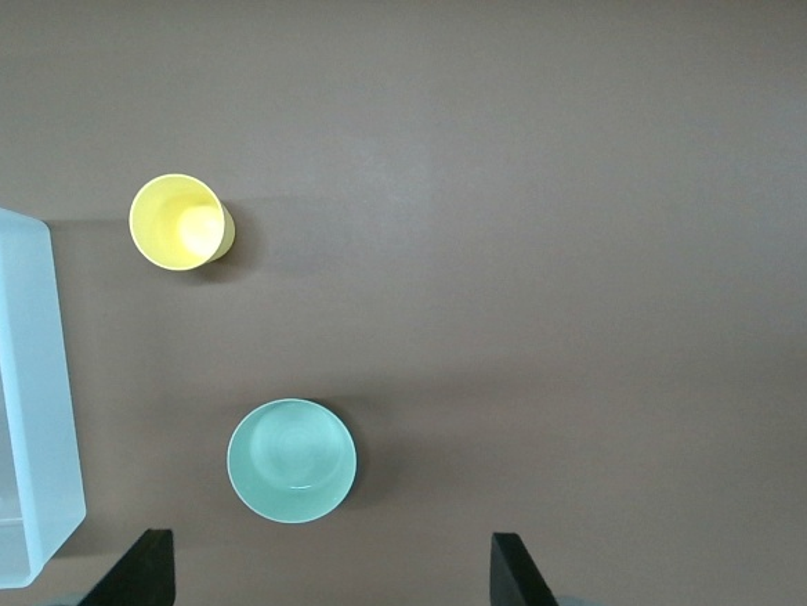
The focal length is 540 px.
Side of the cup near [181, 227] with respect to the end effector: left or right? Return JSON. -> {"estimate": "left"}
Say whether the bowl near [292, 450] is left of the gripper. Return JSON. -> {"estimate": true}
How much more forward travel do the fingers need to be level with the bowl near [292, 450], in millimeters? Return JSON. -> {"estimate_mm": 375}
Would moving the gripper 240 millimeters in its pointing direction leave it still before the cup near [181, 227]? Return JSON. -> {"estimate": true}
